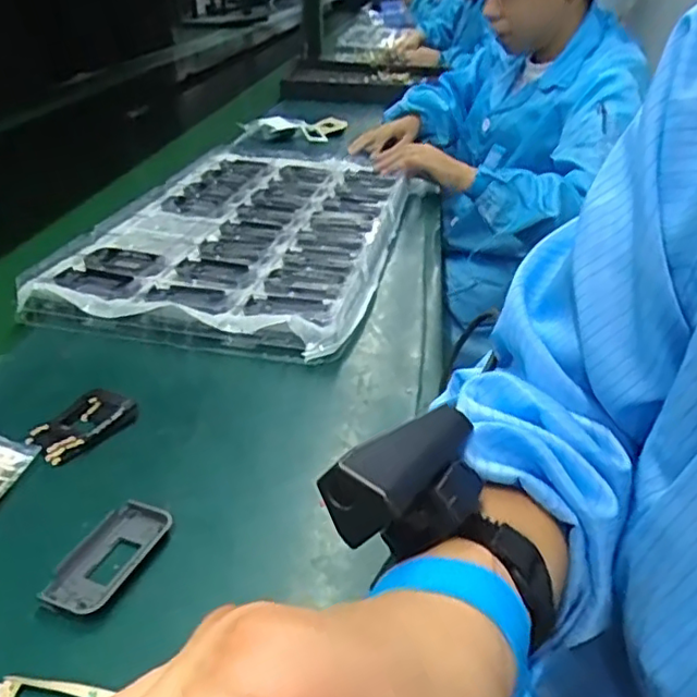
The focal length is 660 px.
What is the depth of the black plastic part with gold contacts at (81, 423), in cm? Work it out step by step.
Edges: (43, 457), (133, 400)
True size: about 7.5 cm
Apparent size = sqrt((133 - 43)^2 + (457 - 400)^2) = 107 px
Depth = focal length * true size / apparent size = 660 * 7.5 / 107 = 46.3 cm
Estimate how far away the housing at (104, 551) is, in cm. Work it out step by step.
Edges: (150, 505), (60, 610)
True size: about 7.6 cm
Apparent size = sqrt((150 - 60)^2 + (610 - 505)^2) = 138 px
Depth = focal length * true size / apparent size = 660 * 7.6 / 138 = 36.3 cm
